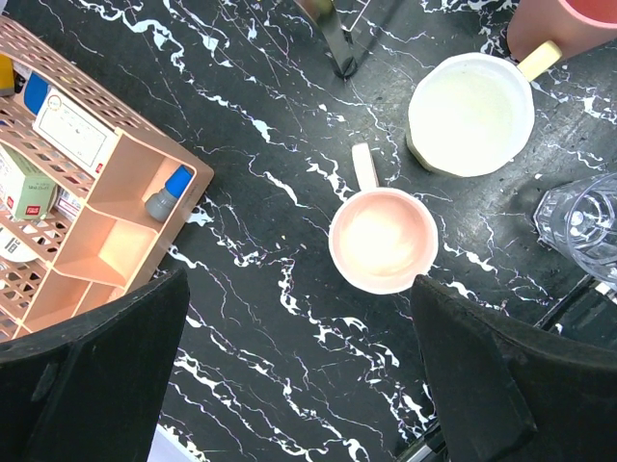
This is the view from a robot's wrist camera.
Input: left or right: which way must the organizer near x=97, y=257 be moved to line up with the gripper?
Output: Right.
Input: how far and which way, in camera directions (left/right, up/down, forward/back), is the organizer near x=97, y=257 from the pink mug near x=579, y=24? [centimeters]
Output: 40.8 cm to the left; 15.7 cm down; 20.7 cm forward.
